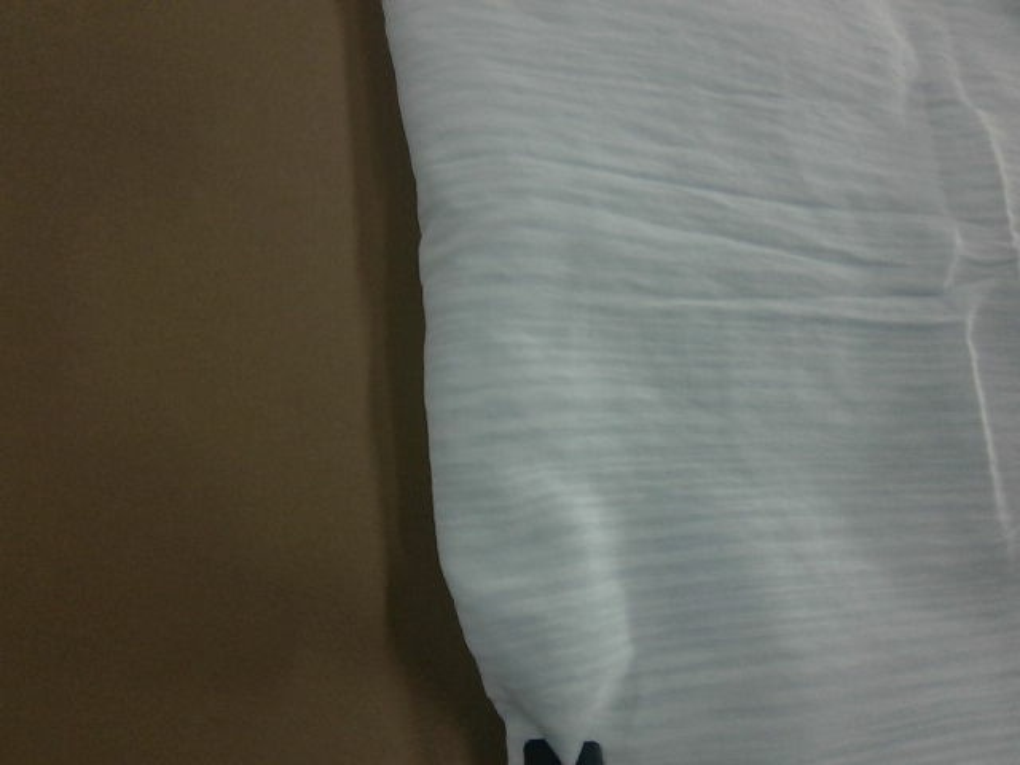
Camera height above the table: 171 millimetres.
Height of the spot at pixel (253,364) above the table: 0 millimetres.
